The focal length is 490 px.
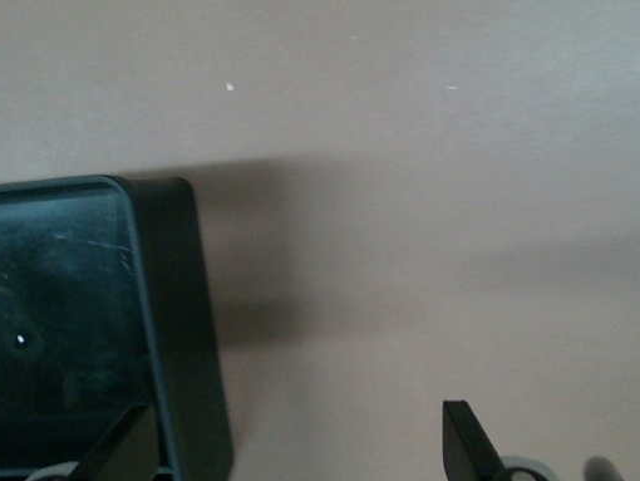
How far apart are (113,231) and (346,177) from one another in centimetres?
15.3

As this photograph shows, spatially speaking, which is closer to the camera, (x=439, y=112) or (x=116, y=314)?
(x=439, y=112)

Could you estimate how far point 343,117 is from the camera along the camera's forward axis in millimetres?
301

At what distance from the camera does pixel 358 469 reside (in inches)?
13.86

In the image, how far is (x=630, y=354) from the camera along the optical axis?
12.22 inches

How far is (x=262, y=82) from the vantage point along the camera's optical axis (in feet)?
0.990

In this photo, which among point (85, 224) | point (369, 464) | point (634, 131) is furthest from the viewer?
point (369, 464)

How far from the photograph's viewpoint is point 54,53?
310 millimetres

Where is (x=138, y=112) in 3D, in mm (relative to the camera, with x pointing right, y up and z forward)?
(-117, 83, 314)

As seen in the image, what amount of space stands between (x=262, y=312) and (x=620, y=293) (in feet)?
0.764

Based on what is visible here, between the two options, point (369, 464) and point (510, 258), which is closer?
point (510, 258)

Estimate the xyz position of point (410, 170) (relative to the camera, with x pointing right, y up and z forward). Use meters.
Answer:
(0.057, 0.044, 0.302)

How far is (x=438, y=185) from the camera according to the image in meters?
0.302

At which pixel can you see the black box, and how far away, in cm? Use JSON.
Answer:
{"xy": [183, 344], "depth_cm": 26.4}

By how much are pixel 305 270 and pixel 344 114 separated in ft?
0.341

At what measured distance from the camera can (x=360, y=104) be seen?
29.8 cm

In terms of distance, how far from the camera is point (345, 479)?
1.165 feet

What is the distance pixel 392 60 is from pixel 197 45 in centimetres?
12.1
